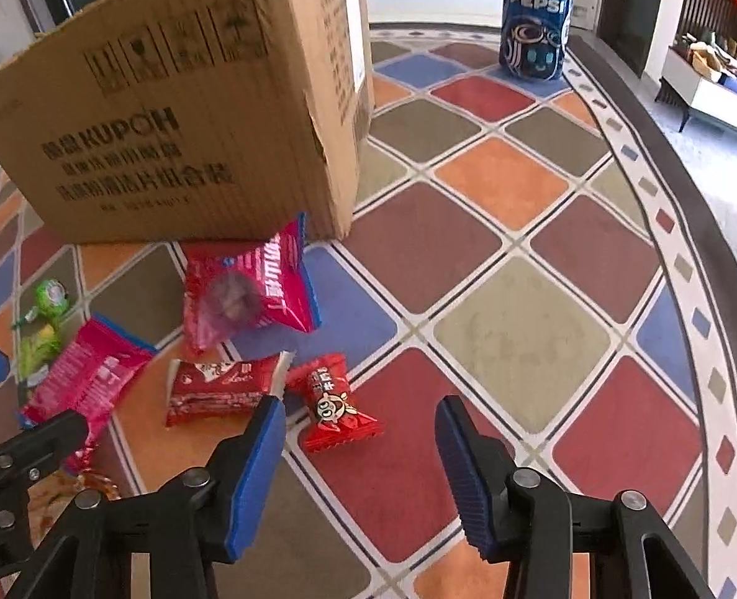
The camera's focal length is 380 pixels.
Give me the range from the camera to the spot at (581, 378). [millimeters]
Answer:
147
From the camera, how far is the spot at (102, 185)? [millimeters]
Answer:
167
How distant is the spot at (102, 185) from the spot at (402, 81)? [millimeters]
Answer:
251
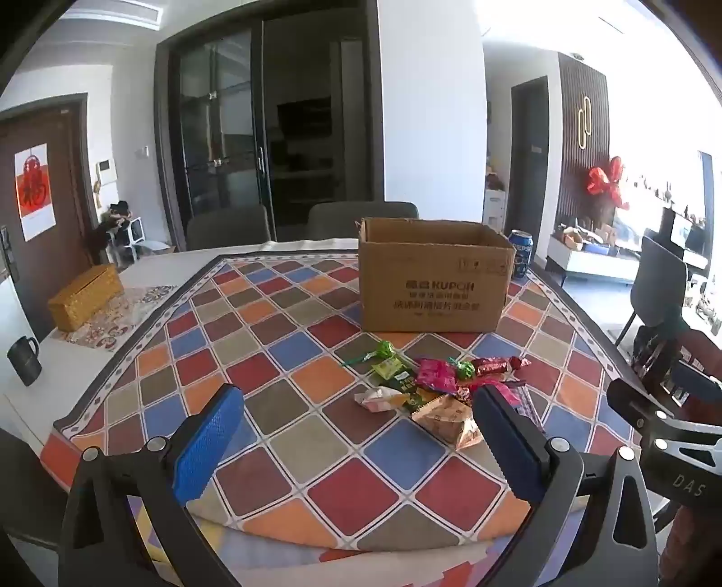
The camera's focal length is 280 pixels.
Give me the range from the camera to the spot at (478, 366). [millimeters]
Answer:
339
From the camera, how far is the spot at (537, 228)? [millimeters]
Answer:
2586
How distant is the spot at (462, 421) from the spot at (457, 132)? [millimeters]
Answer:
1516
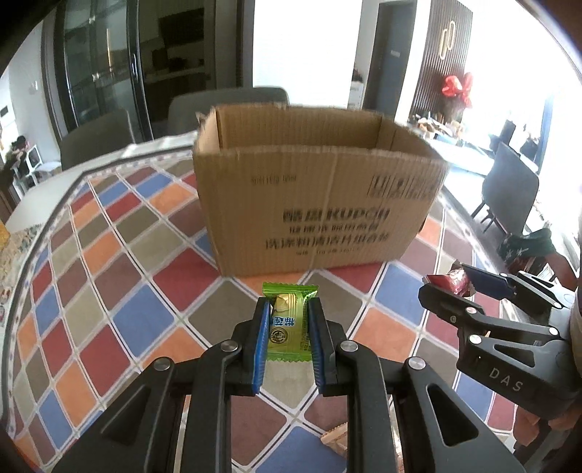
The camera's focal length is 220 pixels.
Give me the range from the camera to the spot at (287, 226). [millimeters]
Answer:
190
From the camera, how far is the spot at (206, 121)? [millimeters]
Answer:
174
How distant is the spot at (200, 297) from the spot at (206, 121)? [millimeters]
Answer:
180
